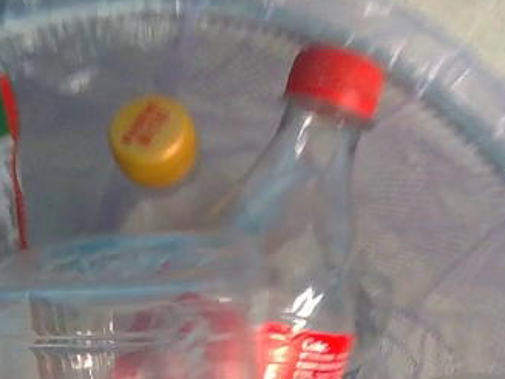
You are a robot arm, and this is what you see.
Does the red cap at pixel (342,78) fit in 30 mm of space side to side?
a: No b: Yes
=> b
How long is the red cap at pixel (342,78), measured along its longest visible side?
a: 29 mm b: 160 mm c: 51 mm d: 90 mm
=> a
Estimate the distance from the camera to the red cap at pixel (342,78).
a: 90 mm b: 21 mm c: 186 mm d: 44 mm
=> c
